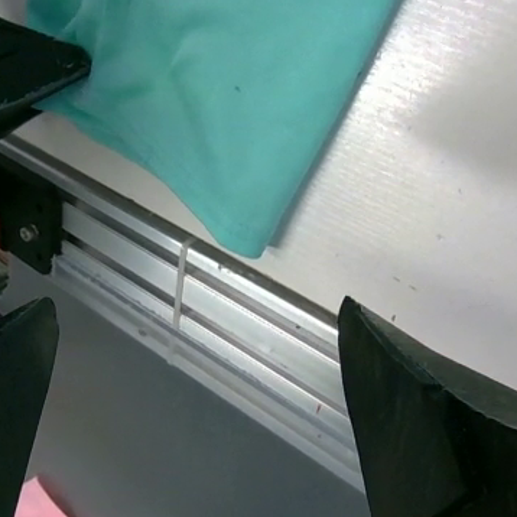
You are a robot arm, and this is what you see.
Q1. Along the line the hand is pointing, how far ahead of the fingertips does the teal cloth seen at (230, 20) lie?
A1. Around 15.3 cm to go.

Q2. The teal cloth, left of the hand or right of it?
A2. Right, no doubt.

